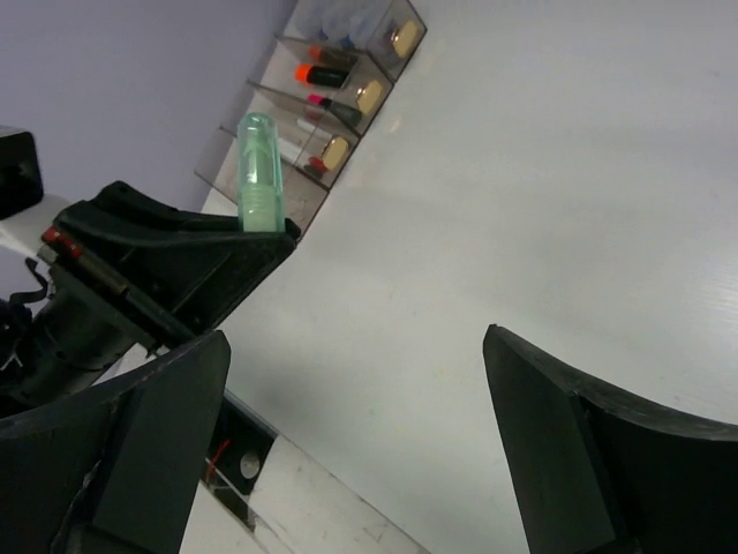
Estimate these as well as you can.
Measure the surface at (611, 338) to the surface at (592, 195), straight line. I need it in inches.
4.9 in

Distance from the surface at (657, 194) to the surface at (461, 375), in inches?
Roughly 8.6 in.

How far is it from the surface at (622, 519) over to the surface at (175, 471), in inches?
Approximately 3.7 in.

Find the depth of the surface at (592, 195). I need it in inches.
Its depth is about 15.3 in.

is the surface at (657, 194) closer than 6 in to the camera
No

which is deeper the surface at (413, 162) or the surface at (175, 471)
the surface at (413, 162)

What is the depth value of the surface at (461, 375), in inches?
16.1 in, roughly.

